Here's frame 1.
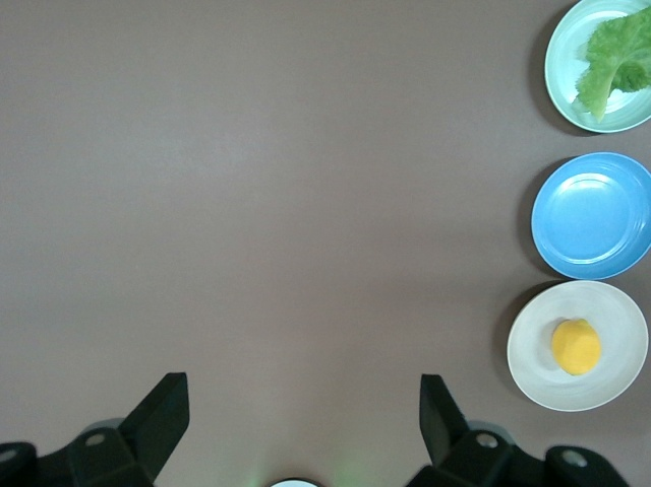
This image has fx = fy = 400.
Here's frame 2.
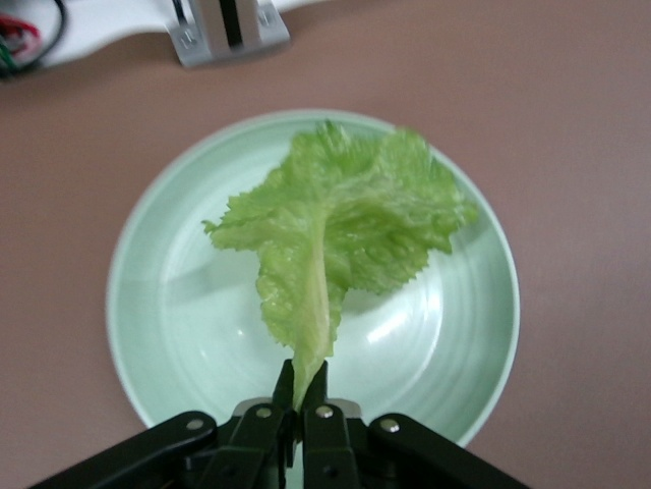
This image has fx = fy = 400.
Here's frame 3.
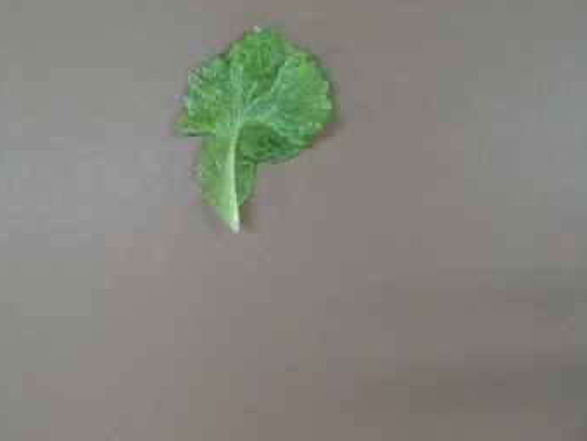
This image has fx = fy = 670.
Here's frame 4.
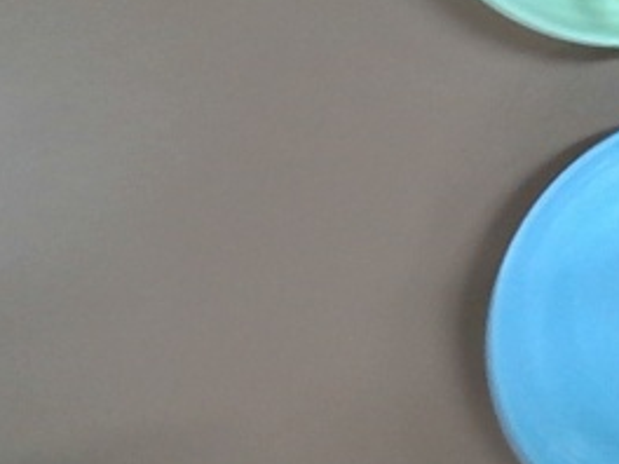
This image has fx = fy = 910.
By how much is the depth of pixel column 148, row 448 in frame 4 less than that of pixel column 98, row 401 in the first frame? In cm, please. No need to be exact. 26 cm.
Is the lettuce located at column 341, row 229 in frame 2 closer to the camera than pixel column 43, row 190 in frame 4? Yes.
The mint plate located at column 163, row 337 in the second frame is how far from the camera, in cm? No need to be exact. About 19 cm.
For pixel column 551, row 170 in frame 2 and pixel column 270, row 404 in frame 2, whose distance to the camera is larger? Pixel column 551, row 170 in frame 2.
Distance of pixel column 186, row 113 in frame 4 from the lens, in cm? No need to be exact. About 40 cm.
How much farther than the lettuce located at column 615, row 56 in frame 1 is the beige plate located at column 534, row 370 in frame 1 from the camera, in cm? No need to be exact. About 9 cm.
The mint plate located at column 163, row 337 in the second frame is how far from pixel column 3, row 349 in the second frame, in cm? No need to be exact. About 8 cm.
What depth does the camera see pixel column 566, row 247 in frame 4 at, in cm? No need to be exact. About 39 cm.
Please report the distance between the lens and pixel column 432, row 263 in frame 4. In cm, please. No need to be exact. About 41 cm.
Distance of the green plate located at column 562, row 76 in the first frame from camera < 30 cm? No.
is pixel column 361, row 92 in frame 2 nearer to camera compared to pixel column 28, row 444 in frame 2 No.
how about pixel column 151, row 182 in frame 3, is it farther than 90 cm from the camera No.
